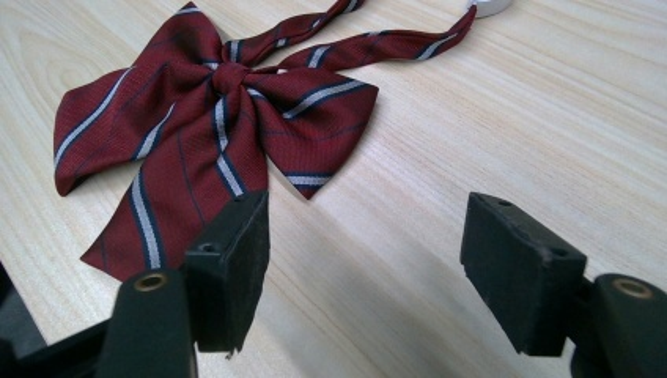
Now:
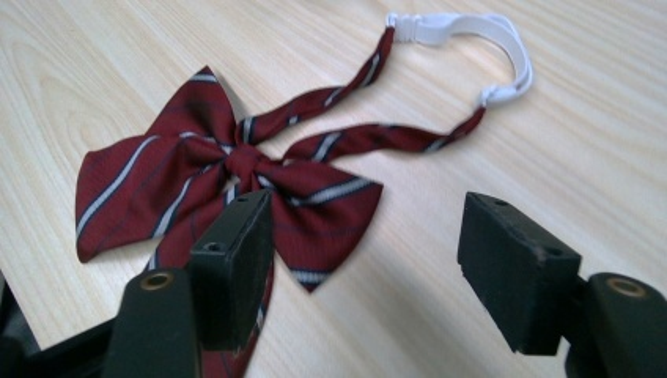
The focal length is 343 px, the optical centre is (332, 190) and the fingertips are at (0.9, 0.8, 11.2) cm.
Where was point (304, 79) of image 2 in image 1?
[289, 10]
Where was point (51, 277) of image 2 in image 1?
[27, 214]
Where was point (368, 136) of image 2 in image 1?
[360, 47]
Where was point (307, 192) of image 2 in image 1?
[299, 96]
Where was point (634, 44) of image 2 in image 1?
out of view
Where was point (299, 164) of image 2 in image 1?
[290, 71]
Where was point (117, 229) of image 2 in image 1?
[97, 152]
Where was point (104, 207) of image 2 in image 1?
[84, 133]
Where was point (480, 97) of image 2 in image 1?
[470, 1]
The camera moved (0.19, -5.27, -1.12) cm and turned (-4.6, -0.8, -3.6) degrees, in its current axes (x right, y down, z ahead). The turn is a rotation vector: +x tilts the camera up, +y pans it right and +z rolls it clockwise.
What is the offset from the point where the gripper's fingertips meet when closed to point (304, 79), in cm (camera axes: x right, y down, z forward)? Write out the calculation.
Match in image 1: (289, 10)
Lens distortion: small
Without the rotation = (289, 10) rotated by (4.6, 0.8, 3.6) degrees = (305, -29)
Parallax in y = -29 - 79 = -108 px
Pixels from centre = -29 - 190 = -219 px
Depth = (focal length · move down - pixels from centre · move ahead) / parallax = (343 · (-5.27) - (-219) · (-1.12)) / (-108) = (-1807.61 - 245.28) / (-108) = -2052.89 / (-108) = 19.0 cm
Right of the camera = (x - centre x) · depth / focal length = (304 - 332) · 19.0 / 343 = -1.6 cm
Down from the camera = (y - centre y) · depth / focal length = (79 - 190) · 19.0 / 343 = -6.1 cm
From the fingertips = (right, down, depth) - fingertips = (-1.6, -6.1, 19.0) - (0.9, 0.8, 11.2) = (-2.5, -6.9, 7.8) cm
Is that point where the fingertips would close? no
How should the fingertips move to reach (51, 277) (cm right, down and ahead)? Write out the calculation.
Match in image 1: (27, 214)
Lens distortion: small
Without the rotation = (27, 214) rotated by (4.6, 0.8, 3.6) degrees = (35, 168)
Parallax in y = 168 - 277 = -109 px
Pixels from centre = 168 - 190 = -22 px
Depth = (focal length · move down - pixels from centre · move ahead) / parallax = (343 · (-5.27) - (-22) · (-1.12)) / (-109) = (-1807.61 - 24.64) / (-109) = -1832.25 / (-109) = 16.8 cm
Right of the camera ≈ -13.9 cm
Down from the camera ≈ 4.4 cm
From the fingertips = (right, down, depth) - fingertips = (-13.9, 4.4, 16.8) - (0.9, 0.8, 11.2) = (-14.8, 3.6, 5.6) cm
Is that point where the fingertips would close? no
